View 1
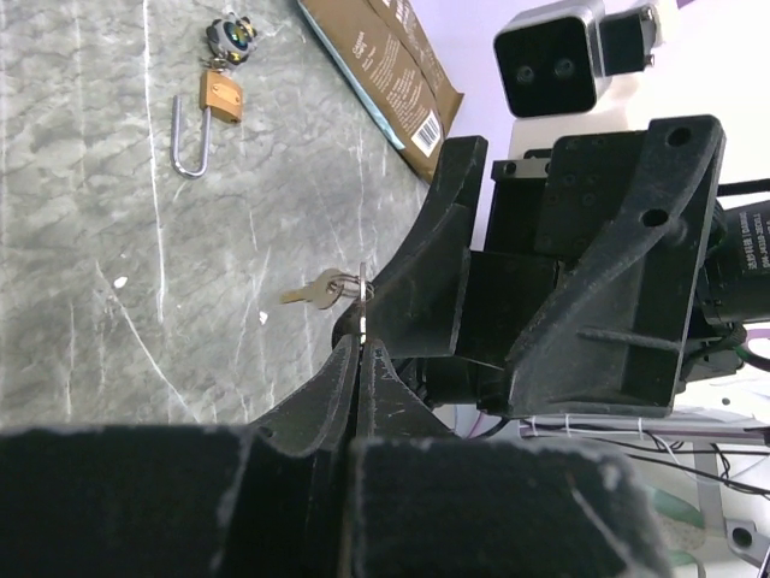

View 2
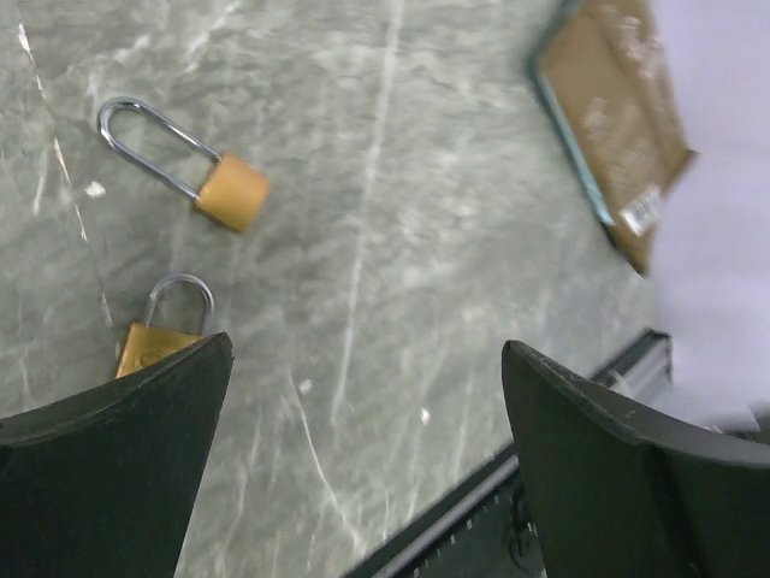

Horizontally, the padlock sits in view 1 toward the left.
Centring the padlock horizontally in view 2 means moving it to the right.
